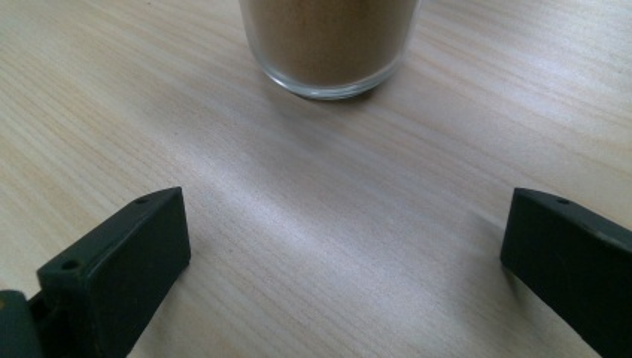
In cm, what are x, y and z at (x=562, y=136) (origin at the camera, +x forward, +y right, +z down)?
(10.3, 7.9, -1.4)

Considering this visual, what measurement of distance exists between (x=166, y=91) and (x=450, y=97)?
0.10 m

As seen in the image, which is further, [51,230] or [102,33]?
[102,33]

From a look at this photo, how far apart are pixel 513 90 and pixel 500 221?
5.0 centimetres

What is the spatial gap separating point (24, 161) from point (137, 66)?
0.05 m

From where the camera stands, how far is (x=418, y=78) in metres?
0.11

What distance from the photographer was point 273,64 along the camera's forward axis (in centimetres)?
9.7

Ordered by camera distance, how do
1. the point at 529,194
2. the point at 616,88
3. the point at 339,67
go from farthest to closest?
the point at 616,88, the point at 339,67, the point at 529,194

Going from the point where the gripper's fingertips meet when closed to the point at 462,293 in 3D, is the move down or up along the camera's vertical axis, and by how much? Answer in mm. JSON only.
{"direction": "down", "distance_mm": 20}

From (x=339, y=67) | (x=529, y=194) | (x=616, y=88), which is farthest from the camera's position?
(x=616, y=88)

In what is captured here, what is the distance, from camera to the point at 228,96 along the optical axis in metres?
0.11

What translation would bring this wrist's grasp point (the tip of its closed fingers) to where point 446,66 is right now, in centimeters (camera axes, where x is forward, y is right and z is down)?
(0.3, 3.8, -4.9)

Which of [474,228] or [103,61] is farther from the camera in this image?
[103,61]

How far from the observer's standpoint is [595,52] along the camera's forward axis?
0.12m

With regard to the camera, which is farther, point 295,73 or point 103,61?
point 103,61

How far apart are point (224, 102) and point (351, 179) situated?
0.164ft

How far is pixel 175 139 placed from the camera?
0.10 m

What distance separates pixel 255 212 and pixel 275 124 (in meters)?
0.03

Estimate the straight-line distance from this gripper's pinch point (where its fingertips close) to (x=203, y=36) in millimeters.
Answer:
81

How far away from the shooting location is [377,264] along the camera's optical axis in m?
0.08

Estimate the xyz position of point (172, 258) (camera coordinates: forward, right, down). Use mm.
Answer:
(70, -31, 17)

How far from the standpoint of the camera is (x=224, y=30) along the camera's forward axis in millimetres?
124

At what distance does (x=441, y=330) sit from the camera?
3.05 inches

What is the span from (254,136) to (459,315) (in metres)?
0.08

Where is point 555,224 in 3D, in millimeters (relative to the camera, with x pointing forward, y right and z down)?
(64, 48, 9)

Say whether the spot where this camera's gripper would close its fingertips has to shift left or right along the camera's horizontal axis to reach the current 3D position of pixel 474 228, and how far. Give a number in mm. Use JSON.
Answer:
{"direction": "right", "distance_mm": 35}

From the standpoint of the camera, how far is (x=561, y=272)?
0.06m
